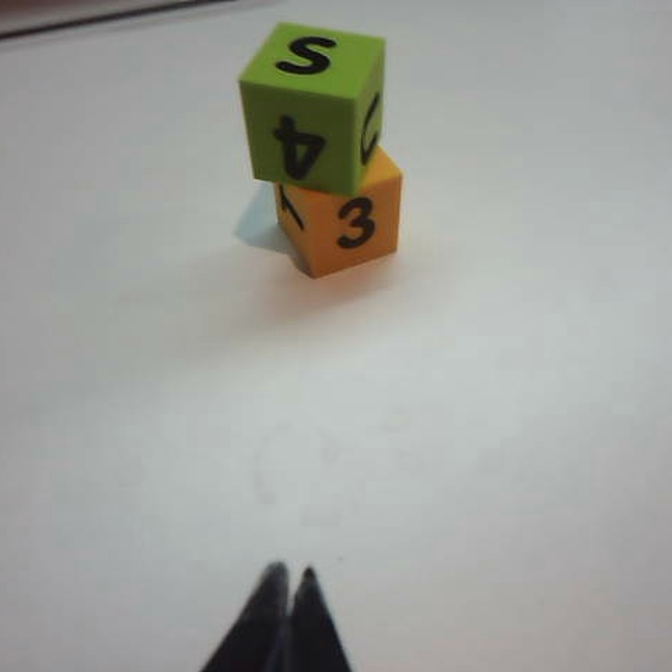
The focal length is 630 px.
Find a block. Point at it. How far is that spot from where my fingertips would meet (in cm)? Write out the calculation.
Where the fingertips would meet: pixel (292, 592), depth ≈ 9.5 cm
Block: pixel (312, 83), depth ≈ 26.1 cm
Forward = object depth - fingertip depth = 26.1 - 9.5 = 16.6 cm
Right of the fingertips ≈ -0.8 cm
Down from the fingertips ≈ -14.2 cm
Distance = √(forward² + right² + down²) = √(16.6² + (-0.8)² + (-14.2)²) = 21.9 cm
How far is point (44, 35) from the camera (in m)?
0.485
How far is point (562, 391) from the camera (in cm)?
28.9
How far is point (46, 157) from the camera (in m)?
0.392
